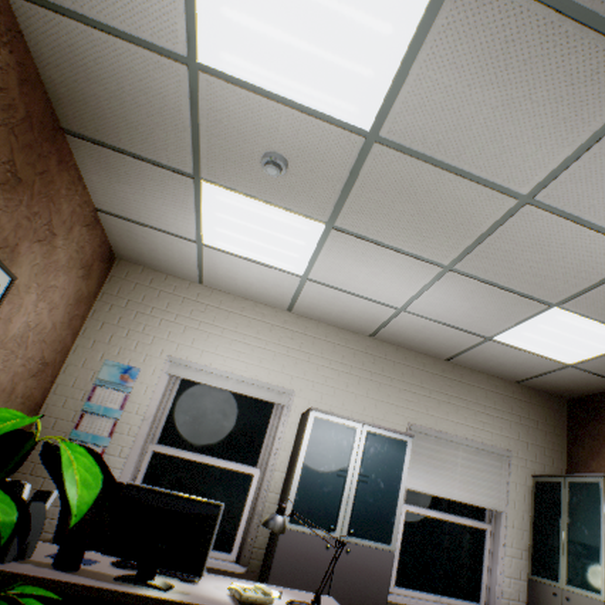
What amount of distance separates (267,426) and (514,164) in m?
3.67

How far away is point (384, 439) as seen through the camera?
14.5 feet

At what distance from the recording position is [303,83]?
2.35 meters

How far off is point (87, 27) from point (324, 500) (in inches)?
150

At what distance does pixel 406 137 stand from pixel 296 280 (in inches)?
87.5

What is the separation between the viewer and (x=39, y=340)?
13.1 ft

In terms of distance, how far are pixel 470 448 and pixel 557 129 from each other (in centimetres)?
395

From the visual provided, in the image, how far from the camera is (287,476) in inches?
177

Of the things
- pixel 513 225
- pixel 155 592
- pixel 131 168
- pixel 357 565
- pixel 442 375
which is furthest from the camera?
pixel 442 375

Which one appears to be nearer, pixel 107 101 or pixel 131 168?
pixel 107 101

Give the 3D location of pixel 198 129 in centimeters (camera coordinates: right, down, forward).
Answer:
(-63, -107, 293)

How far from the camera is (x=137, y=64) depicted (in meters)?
2.58

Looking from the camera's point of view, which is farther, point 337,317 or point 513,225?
point 337,317

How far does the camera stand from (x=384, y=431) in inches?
175

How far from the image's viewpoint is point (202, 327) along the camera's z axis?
506 centimetres

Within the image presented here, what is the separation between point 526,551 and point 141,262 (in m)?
5.28

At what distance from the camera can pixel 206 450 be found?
15.7 ft

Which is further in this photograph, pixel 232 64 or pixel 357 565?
pixel 357 565

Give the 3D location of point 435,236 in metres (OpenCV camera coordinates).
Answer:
(0.97, -0.48, 3.19)

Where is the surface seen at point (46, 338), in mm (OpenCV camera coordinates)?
(-2115, 307, 4129)

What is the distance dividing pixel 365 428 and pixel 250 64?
332cm

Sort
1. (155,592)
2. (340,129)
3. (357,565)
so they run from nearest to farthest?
(155,592) < (340,129) < (357,565)

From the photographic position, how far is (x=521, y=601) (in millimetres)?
4599
